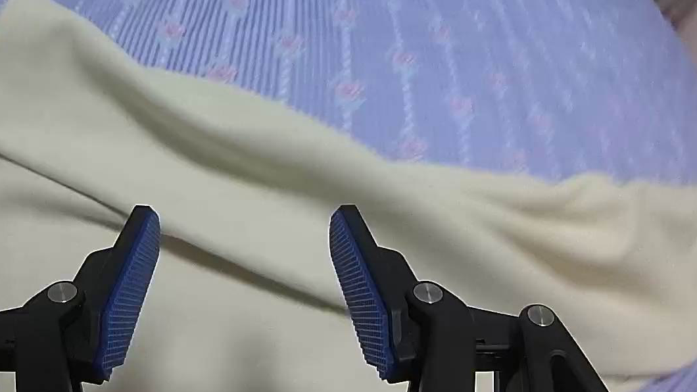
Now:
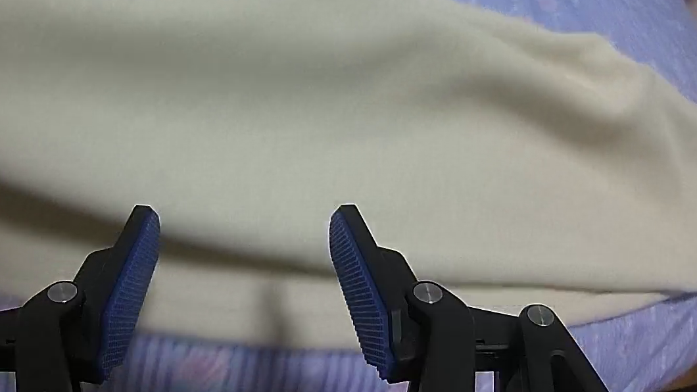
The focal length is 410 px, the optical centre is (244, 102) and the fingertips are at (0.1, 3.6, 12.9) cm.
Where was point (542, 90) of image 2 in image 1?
[538, 244]
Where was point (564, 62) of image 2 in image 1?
[558, 213]
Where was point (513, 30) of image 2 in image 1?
[507, 193]
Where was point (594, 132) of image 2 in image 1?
[588, 271]
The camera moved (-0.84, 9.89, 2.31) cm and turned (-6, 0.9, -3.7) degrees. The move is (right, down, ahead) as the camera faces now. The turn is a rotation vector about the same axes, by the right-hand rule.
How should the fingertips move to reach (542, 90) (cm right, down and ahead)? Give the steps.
Same point in image 1: (538, 244)
Lens distortion: too large to triangulate
Depth by eye ≈ 21.7 cm
Right of the camera ≈ 19.6 cm
Down from the camera ≈ -0.8 cm
From the fingertips = (right, down, depth) - fingertips = (19.6, -0.8, 21.7) - (0.1, 3.6, 12.9) = (19.5, -4.4, 8.8) cm
Between the fingers? no
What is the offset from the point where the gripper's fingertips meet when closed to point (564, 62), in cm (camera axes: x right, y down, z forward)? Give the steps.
Same point in image 1: (558, 213)
Lens distortion: too large to triangulate
Depth by eye ≈ 23.1 cm
Right of the camera ≈ 23.5 cm
Down from the camera ≈ -3.0 cm
From the fingertips = (right, down, depth) - fingertips = (23.5, -3.0, 23.1) - (0.1, 3.6, 12.9) = (23.4, -6.6, 10.2) cm
Between the fingers? no
